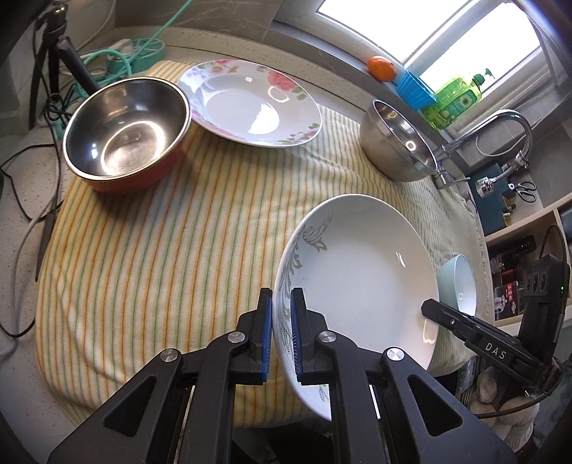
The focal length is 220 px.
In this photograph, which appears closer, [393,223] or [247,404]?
[247,404]

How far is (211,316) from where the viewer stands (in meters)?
0.156

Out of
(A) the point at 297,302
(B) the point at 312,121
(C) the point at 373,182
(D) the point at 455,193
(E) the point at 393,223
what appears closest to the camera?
(A) the point at 297,302

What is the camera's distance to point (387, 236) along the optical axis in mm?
189

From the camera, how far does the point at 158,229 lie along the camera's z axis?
0.160m

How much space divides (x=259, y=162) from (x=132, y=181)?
0.429 ft

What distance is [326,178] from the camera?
24.9 cm

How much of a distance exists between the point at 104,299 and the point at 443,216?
56.5 cm

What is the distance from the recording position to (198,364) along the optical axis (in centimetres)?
6.7

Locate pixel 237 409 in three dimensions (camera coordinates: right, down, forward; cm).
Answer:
(-3.6, 14.1, 13.6)

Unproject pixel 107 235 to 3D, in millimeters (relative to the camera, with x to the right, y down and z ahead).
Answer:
(-143, -1, 138)

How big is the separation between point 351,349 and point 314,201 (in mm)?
181

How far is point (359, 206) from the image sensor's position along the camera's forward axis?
16.7 cm

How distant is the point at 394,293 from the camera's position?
0.190 metres

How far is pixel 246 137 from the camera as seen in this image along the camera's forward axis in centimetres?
21.0

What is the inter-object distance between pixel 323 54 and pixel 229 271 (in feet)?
1.517

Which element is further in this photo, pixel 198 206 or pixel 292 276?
pixel 198 206
